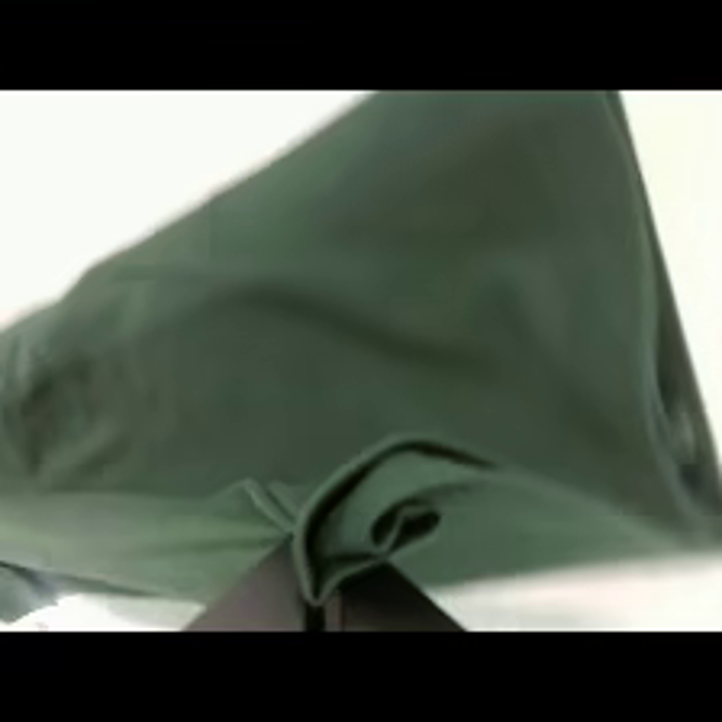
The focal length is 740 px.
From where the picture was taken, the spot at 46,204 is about 43.1 cm away.
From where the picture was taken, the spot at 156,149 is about 35.4 cm away.
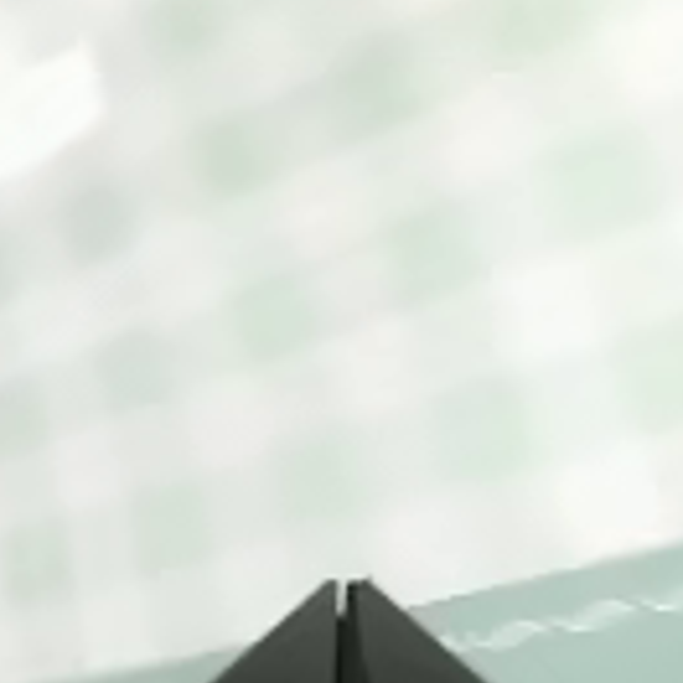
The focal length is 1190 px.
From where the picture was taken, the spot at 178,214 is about 56.7 cm away.
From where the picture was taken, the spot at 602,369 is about 46.6 cm away.
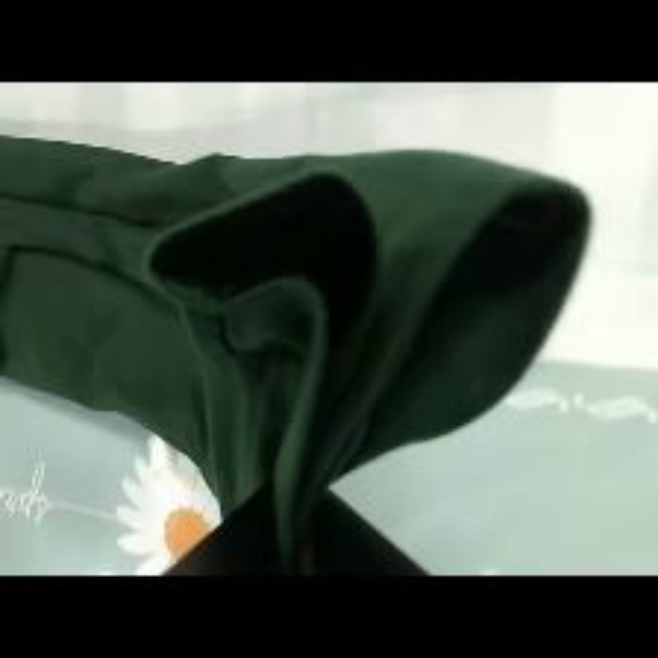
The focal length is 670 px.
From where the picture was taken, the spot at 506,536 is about 33.0 cm away.
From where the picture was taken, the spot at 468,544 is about 34.1 cm away.
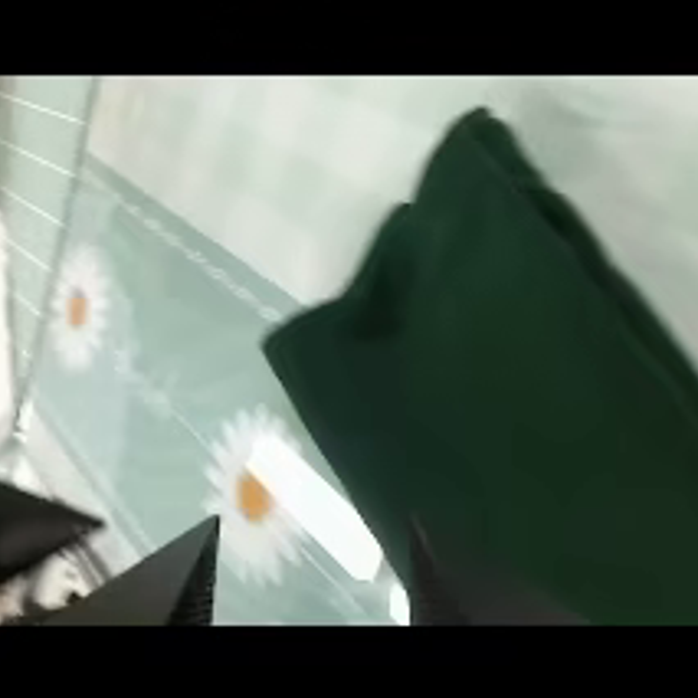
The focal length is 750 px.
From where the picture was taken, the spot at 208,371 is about 54.0 cm away.
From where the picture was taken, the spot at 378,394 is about 39.9 cm away.
